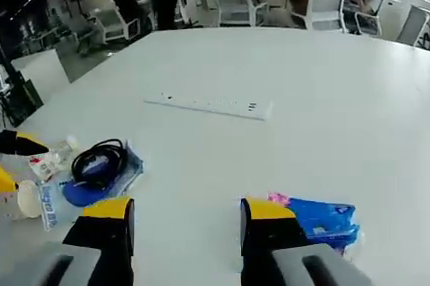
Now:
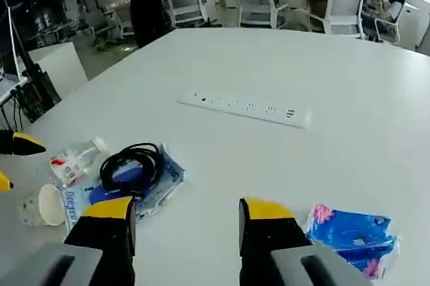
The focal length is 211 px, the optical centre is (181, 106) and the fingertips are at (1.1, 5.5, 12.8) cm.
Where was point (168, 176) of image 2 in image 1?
[130, 168]
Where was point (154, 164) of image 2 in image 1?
[119, 158]
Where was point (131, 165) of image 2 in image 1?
[99, 160]
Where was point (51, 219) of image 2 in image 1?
[29, 211]
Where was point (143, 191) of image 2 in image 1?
[107, 182]
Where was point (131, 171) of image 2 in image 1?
[99, 166]
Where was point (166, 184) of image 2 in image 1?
[128, 175]
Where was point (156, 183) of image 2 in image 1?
[120, 175]
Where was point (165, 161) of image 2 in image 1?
[128, 155]
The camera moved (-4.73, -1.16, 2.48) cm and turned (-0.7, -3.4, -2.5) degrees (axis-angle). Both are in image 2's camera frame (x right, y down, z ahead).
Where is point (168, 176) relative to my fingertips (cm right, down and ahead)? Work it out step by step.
In image 1: (130, 168)
Lens distortion: too large to triangulate
Estimated depth ≈ 30.7 cm
Right of the camera ≈ -2.1 cm
Down from the camera ≈ 10.7 cm
From the fingertips = (right, down, depth) − fingertips = (-2.1, 10.7, 30.7) − (1.1, 5.5, 12.8) = (-3.2, 5.2, 17.9) cm
If I closed now, would that point be between the fingertips? no
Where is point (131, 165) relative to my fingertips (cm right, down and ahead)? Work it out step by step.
In image 1: (99, 160)
Lens distortion: too large to triangulate
Estimated depth ≈ 35.7 cm
Right of the camera ≈ -9.0 cm
Down from the camera ≈ 10.6 cm
From the fingertips = (right, down, depth) − fingertips = (-9.0, 10.6, 35.7) − (1.1, 5.5, 12.8) = (-10.1, 5.1, 22.9) cm
If I closed now, would that point be between the fingertips? no
